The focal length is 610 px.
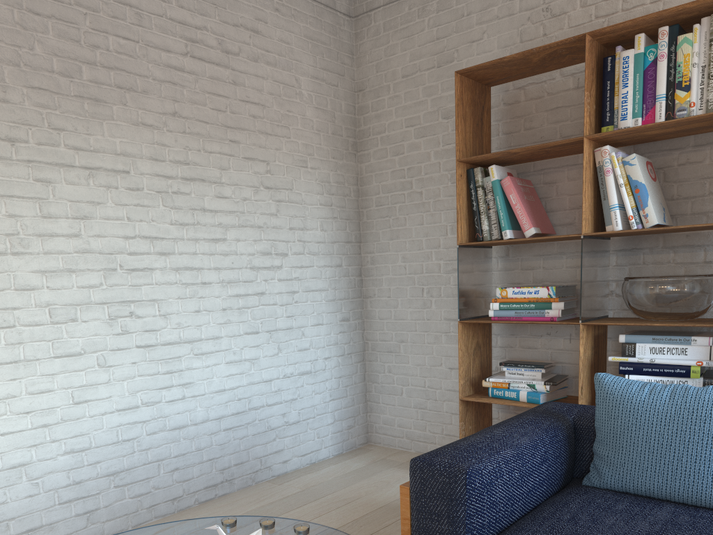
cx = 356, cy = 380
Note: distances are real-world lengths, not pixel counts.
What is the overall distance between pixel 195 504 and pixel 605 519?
2176mm

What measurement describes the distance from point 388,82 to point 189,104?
1.37 metres

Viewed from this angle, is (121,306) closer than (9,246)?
No

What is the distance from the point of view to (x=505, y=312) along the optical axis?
313cm

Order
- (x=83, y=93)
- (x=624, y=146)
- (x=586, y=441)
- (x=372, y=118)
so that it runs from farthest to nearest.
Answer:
(x=372, y=118)
(x=624, y=146)
(x=83, y=93)
(x=586, y=441)

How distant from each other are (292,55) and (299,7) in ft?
0.95

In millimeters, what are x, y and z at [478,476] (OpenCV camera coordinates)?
(353, 276, 1754)

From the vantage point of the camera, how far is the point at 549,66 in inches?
118

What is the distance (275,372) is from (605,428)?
205 centimetres

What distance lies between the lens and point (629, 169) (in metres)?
2.66

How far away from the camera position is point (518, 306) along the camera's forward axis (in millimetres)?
3079

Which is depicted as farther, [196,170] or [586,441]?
[196,170]

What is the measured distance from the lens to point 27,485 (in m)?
2.61

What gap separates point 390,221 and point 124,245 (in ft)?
5.77

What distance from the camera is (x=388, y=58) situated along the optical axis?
378cm

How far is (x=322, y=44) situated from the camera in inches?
146

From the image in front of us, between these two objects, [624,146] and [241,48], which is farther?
[241,48]

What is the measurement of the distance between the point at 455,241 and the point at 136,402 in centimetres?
204

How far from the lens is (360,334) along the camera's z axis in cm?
420

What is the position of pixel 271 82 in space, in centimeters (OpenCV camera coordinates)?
(-48, -169, 344)

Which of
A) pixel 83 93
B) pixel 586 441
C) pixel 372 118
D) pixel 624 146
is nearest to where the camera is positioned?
pixel 586 441

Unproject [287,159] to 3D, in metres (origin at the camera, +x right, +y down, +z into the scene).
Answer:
(-0.41, -1.30, 3.57)

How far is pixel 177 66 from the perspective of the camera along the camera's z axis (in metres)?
2.99
